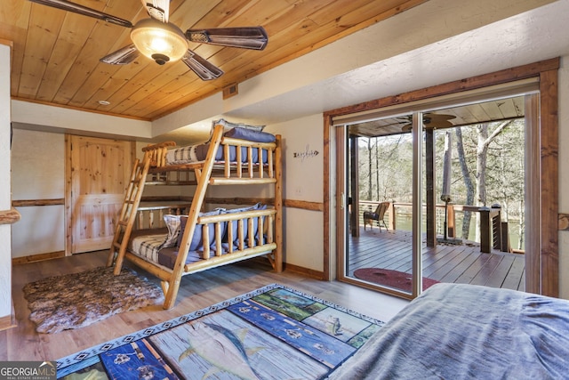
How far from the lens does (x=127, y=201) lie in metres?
3.80

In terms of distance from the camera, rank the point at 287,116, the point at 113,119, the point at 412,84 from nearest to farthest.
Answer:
the point at 412,84
the point at 287,116
the point at 113,119

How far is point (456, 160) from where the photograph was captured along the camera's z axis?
2932 mm

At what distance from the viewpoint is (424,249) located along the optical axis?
290cm

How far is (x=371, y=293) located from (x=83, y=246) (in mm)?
4883

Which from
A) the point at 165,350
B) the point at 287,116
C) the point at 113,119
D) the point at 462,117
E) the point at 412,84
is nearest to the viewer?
the point at 165,350

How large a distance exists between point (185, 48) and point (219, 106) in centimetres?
171

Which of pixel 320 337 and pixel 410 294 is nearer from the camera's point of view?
pixel 320 337

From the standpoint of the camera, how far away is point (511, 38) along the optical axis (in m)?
1.60

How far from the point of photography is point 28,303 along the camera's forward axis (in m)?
2.60

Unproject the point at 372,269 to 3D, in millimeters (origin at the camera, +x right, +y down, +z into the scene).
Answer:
(1183, 1069, 3543)

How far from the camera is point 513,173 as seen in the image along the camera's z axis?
93.8 inches

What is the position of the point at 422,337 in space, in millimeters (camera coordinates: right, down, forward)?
(476, 508, 903)

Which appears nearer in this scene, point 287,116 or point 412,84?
point 412,84

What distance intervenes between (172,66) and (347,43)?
1.71 metres

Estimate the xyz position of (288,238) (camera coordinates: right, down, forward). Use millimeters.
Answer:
(57, 685, 3744)

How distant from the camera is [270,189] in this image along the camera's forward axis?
4055mm

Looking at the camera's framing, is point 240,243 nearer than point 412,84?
No

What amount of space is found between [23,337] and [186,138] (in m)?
3.64

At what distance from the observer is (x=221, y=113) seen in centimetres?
329

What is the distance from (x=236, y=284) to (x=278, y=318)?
1.01m

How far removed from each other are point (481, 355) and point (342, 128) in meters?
2.70

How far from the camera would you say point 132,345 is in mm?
1903
